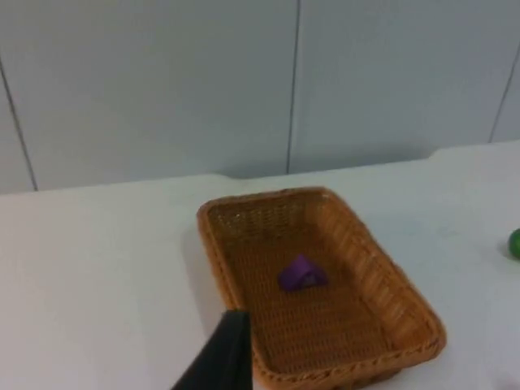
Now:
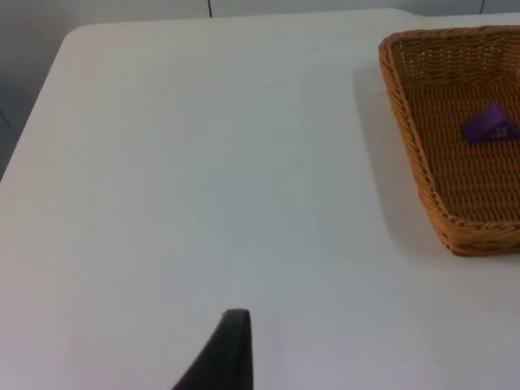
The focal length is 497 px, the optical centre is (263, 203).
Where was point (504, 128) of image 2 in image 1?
[312, 276]
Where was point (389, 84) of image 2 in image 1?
[208, 247]
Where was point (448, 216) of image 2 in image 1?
[267, 373]
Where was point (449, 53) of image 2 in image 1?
[260, 213]
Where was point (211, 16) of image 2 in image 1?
[36, 189]
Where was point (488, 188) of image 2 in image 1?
[306, 334]
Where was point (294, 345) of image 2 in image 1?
out of view
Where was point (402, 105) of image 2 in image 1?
[220, 266]
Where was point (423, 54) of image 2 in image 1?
[238, 215]
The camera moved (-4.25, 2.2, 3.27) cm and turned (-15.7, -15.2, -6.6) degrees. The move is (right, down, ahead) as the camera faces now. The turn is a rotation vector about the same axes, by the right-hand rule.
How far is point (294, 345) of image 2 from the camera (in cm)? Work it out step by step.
In image 1: out of view, so can't triangulate
Estimated depth ≈ 41.8 cm
